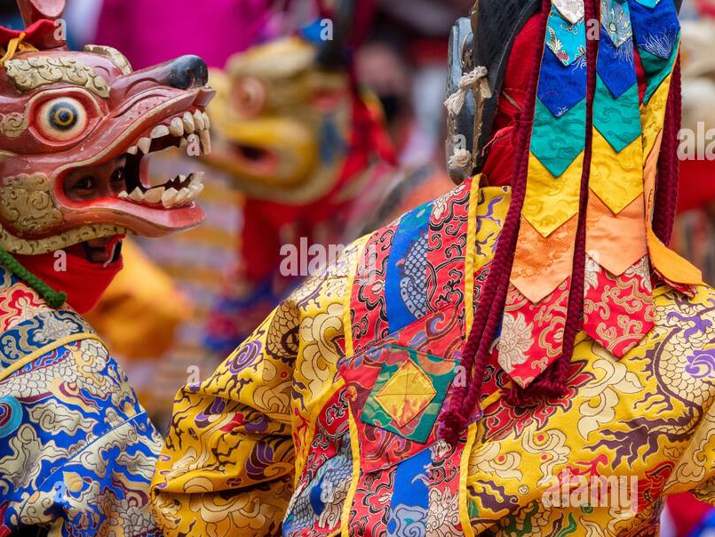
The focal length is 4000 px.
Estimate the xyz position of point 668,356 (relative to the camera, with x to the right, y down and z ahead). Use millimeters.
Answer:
(506, 144, 6511)

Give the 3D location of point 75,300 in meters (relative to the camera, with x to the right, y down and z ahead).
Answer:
(-0.56, 0.06, 7.89)

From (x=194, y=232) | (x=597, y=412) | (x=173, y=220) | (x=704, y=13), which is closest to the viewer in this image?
(x=597, y=412)

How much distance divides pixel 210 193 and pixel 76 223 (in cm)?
740

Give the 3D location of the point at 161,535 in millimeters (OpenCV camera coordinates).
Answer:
(-363, 494, 7388)

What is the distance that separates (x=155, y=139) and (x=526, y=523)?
144cm

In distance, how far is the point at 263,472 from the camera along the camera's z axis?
734 centimetres

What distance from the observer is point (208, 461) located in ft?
23.7

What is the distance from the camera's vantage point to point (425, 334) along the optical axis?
22.5 feet

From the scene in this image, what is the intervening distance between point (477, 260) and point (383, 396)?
283 millimetres

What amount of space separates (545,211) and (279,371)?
726mm

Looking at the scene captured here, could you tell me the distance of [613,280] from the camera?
6.62m

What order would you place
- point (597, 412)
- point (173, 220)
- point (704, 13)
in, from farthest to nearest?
point (704, 13)
point (173, 220)
point (597, 412)

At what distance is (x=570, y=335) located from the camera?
256 inches

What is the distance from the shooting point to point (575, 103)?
21.8 ft

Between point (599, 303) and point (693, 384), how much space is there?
0.80ft

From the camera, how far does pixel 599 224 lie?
665 cm

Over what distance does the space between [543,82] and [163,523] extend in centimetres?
115

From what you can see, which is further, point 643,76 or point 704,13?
point 704,13

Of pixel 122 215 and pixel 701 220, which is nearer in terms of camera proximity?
pixel 122 215

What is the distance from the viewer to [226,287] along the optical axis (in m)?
14.0

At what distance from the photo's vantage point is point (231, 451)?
7.24m
